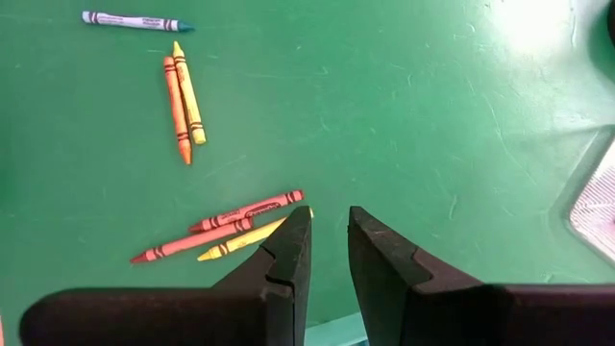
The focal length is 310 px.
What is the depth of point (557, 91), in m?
0.29
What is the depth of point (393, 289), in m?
0.07
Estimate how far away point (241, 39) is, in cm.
27.5
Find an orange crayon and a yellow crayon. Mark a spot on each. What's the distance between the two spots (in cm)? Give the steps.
Orange crayon: pixel (169, 63), depth ≈ 25.7 cm
Yellow crayon: pixel (195, 125), depth ≈ 24.8 cm
Difference in the image plane ≈ 5.8 cm
Depth difference = 25.7 − 24.8 = 0.9 cm
Straight-line distance = √(difference in the image plane² + depth difference²) = √(5.8² + 0.9²) = 5.9 cm
